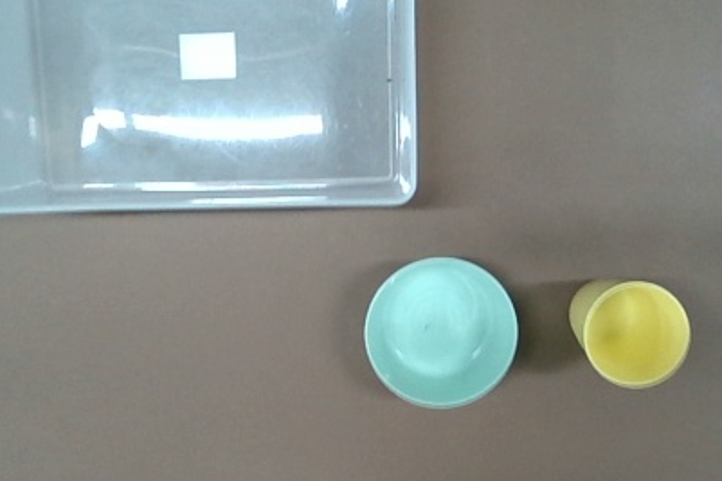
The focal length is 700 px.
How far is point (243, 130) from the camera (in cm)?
57.3
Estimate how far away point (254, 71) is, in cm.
56.6
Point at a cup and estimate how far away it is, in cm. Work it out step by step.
Pixel: (632, 326)
Endpoints: (630, 281), (630, 388)
Span in pixels = 388 - 281 = 107 px
Actual span ≈ 8.1 cm
Distance from the camera = focal length × actual span / span in pixels = 700 × 8.1 / 107 = 53.0 cm
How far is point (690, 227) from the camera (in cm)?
57.1
